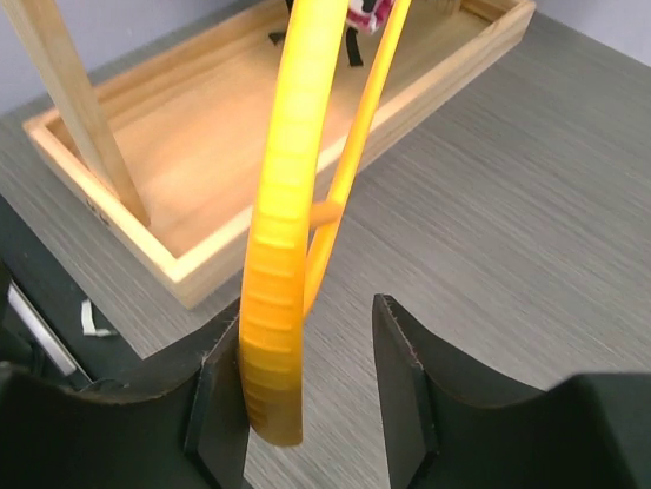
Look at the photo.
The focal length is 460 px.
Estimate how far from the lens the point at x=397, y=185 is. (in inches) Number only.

18.8

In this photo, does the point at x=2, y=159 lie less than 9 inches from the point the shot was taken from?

No.

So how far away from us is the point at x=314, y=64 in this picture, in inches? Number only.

3.4

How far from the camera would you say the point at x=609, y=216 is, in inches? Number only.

18.5

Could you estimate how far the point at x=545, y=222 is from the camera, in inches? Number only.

18.2

